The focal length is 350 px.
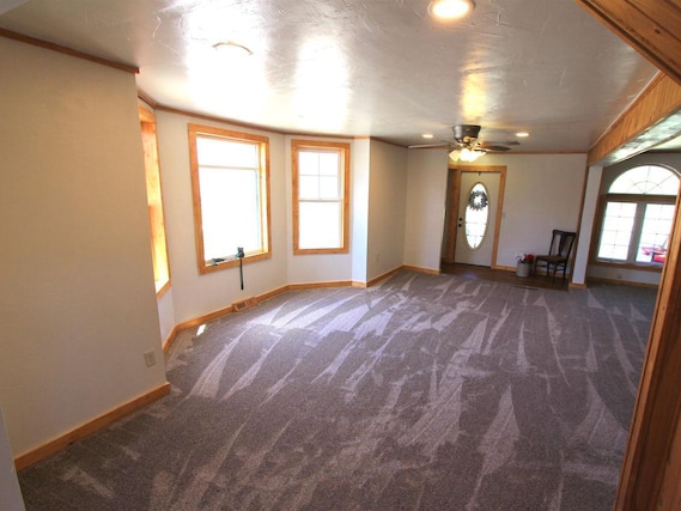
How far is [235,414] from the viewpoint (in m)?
2.53

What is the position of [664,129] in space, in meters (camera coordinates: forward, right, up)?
(2.20, 2.11, 0.82)

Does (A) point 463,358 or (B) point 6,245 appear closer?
(B) point 6,245

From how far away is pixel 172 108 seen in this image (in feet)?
11.5

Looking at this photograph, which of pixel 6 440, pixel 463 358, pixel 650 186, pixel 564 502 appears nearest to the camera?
pixel 6 440

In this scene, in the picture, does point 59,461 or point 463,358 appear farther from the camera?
point 463,358

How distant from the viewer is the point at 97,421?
2359 millimetres

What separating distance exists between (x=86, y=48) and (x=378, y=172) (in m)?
3.99

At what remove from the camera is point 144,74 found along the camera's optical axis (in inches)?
95.2

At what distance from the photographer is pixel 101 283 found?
7.46 ft

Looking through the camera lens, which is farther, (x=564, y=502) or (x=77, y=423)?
(x=77, y=423)

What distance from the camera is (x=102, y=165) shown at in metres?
2.21

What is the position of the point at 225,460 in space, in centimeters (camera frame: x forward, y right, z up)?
(212, -67, -121)

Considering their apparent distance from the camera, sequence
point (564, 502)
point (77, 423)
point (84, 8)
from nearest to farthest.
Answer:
point (84, 8) → point (564, 502) → point (77, 423)

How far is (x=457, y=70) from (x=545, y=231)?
545cm

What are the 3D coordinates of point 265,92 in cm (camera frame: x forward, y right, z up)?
(271, -57, 124)

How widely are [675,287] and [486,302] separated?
4.00 meters

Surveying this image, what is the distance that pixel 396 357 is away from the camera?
3.36 metres

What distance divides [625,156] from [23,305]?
532 cm

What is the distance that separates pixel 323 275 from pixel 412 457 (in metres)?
3.55

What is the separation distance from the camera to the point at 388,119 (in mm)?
3558

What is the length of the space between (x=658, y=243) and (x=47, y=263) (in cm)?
801

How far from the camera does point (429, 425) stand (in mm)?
2424
